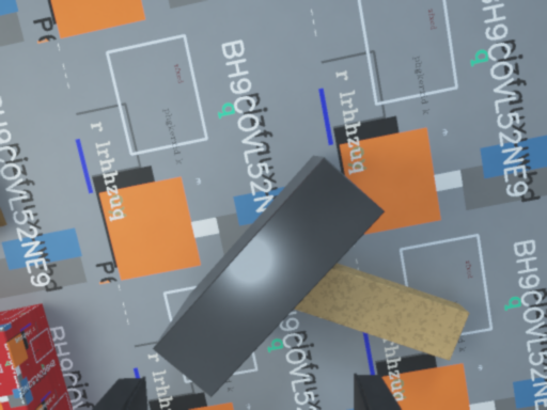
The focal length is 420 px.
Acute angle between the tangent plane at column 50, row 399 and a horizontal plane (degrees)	90
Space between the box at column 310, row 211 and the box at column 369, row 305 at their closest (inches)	0.2
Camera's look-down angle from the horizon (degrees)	83
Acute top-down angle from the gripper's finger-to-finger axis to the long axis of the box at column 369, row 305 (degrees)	20
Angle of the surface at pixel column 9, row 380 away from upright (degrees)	90
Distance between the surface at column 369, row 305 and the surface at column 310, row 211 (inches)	5.1
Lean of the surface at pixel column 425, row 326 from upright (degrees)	90
